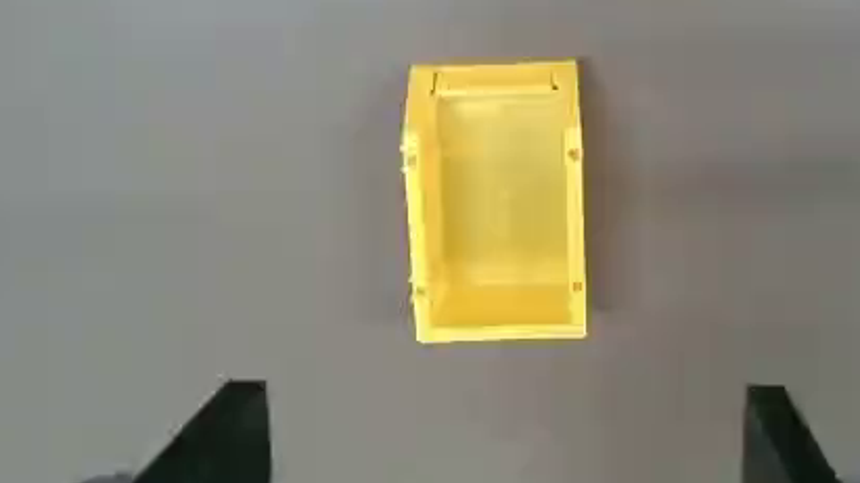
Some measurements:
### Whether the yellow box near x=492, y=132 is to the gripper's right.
no

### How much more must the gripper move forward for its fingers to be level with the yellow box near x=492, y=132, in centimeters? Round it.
43 centimeters

